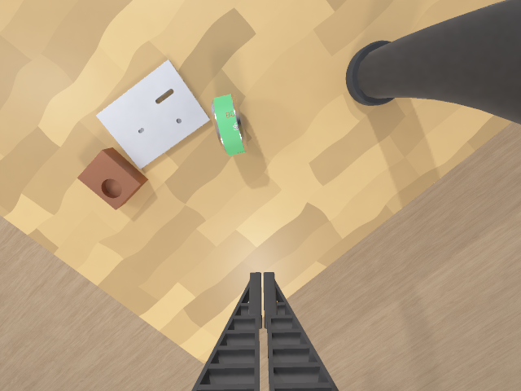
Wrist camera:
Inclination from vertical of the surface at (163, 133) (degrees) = 90
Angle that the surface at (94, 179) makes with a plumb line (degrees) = 90
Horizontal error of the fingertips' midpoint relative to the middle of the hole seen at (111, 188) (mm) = 235
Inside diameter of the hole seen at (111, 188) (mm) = 32
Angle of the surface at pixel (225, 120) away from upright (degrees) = 77
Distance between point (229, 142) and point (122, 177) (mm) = 193
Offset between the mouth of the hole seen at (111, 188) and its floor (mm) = 13
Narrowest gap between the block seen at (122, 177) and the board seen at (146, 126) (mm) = 7
